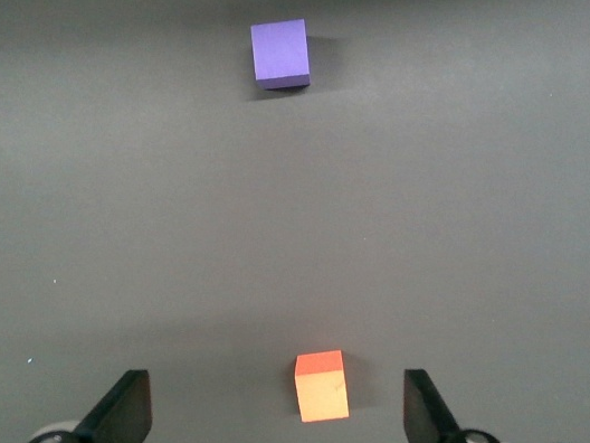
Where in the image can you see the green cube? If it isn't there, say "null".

null

Are the camera and the spot at pixel (x=568, y=339) less than 39 in apart?

yes

How far from the camera would you say the orange-red cube is? Use inches. No need to be exact. If it isn't there, say "null".

21 in, roughly.

